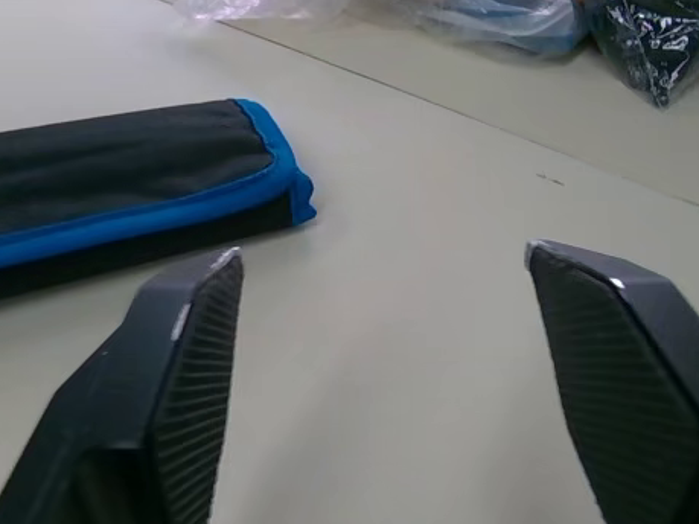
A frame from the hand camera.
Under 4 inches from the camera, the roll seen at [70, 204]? No.
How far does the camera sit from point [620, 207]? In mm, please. Approximately 227 millimetres.
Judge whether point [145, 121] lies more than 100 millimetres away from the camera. Yes.
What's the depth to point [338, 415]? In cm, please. Depth: 14.6 centimetres.
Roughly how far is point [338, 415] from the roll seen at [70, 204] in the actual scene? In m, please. About 0.107 metres.
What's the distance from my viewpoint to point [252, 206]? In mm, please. It's about 191 millimetres away.
